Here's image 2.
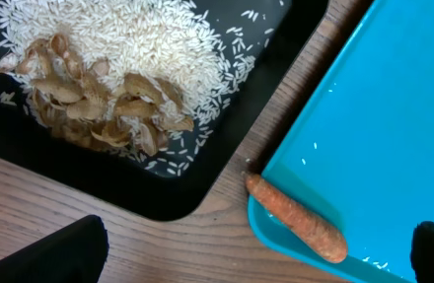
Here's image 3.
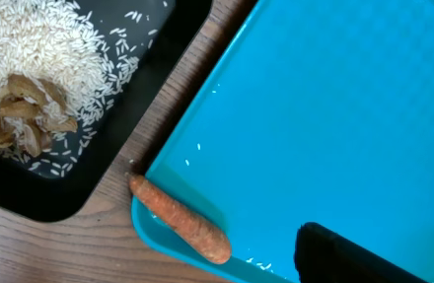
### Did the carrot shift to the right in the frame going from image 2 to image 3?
no

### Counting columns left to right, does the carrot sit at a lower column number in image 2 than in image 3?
no

